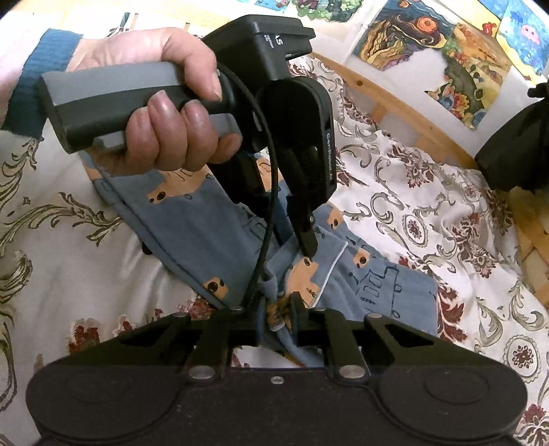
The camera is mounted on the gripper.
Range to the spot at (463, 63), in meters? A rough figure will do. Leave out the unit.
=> 0.58
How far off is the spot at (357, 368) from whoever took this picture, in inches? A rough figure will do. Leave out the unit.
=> 2
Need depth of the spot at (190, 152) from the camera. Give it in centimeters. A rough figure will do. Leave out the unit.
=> 13
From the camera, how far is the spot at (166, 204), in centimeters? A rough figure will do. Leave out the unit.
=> 20
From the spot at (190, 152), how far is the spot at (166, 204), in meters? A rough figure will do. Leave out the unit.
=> 0.08
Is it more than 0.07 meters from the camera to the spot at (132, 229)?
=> Yep.
